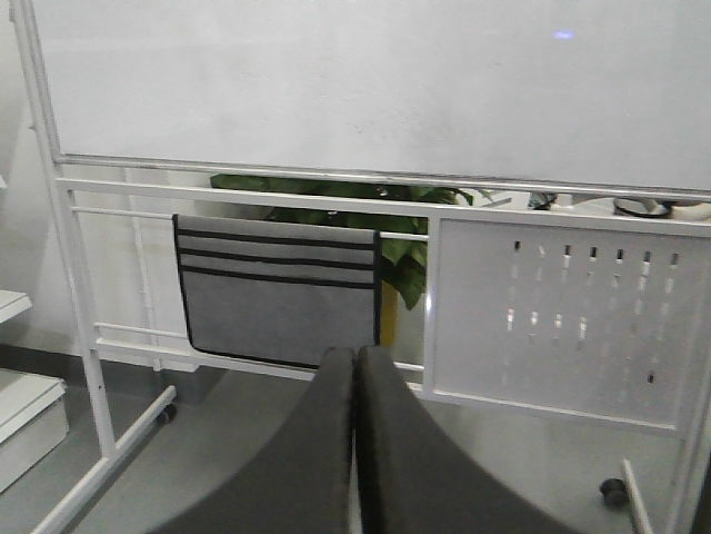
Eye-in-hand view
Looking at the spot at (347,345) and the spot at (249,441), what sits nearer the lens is the spot at (347,345).
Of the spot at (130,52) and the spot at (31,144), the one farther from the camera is the spot at (31,144).
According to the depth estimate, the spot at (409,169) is 36.3 in from the camera.
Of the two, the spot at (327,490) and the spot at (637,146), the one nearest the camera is the spot at (327,490).
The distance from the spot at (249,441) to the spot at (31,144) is 39.5 in.
